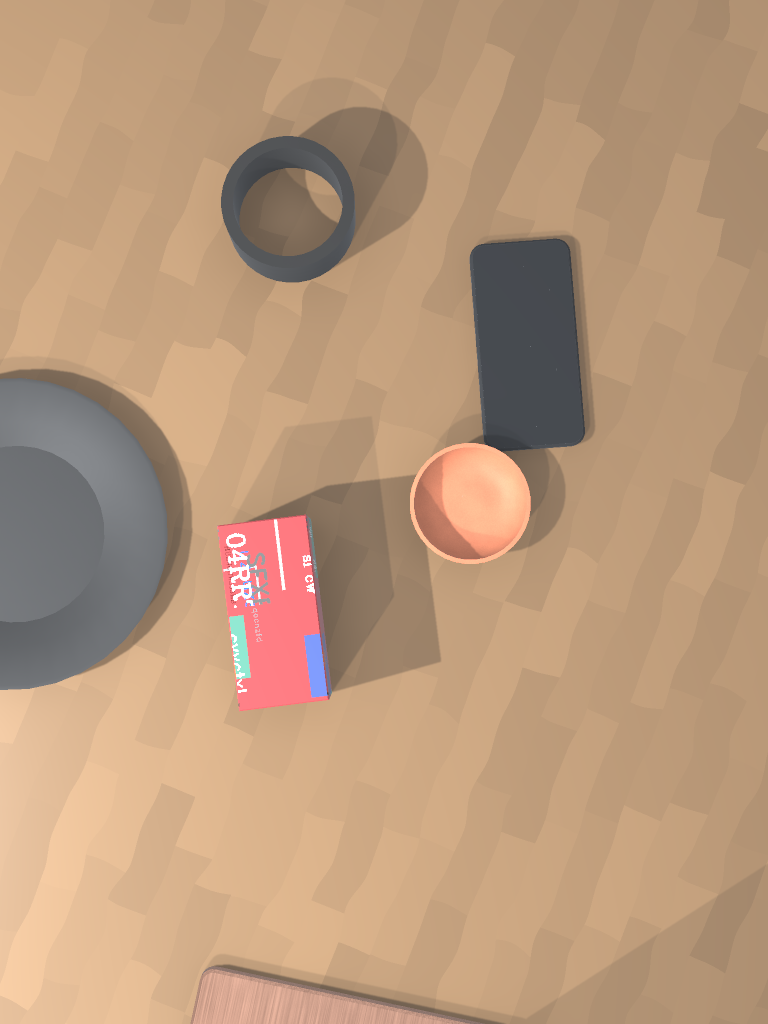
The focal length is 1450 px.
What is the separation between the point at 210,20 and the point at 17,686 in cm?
50.1

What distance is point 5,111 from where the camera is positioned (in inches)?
41.51

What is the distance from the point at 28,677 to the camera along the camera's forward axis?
3.339 ft

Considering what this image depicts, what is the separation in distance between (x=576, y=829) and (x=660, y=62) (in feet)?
1.83

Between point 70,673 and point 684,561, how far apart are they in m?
0.44

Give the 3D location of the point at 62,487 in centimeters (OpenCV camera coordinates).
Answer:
(-23.0, -1.8, 103.6)

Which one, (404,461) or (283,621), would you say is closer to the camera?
(283,621)

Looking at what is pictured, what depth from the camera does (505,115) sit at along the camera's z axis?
105.7cm

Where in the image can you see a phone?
(527, 345)

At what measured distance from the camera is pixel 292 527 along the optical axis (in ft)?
3.18

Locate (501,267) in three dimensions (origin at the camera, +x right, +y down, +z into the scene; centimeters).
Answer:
(8.5, -17.6, 104.3)

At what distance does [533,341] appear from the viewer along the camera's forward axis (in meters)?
1.04

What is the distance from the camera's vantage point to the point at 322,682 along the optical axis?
964 millimetres

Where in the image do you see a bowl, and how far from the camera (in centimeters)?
(470, 503), 103.8 centimeters

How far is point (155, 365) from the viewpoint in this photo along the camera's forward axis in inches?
41.16

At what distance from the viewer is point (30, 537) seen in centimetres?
103.5

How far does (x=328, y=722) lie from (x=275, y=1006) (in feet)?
0.65
